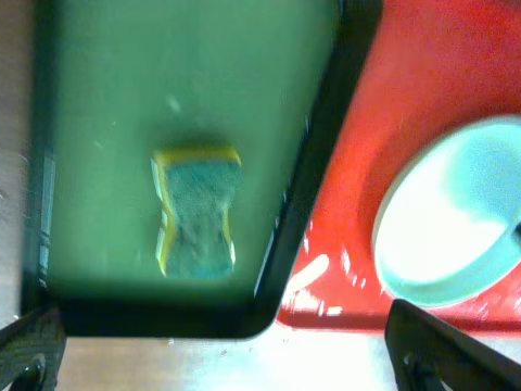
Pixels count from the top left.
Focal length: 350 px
For pointing straight at the wet red tray at (471,58), is the needed shift up or down in the camera frame?
(a) up (b) down
a
quick check: the wet red tray at (471,58) left or right of the tool tip
(a) right (b) left
a
Where does the sponge at (197,173) sit, left or right, with respect to the gripper?
(a) right (b) left
b
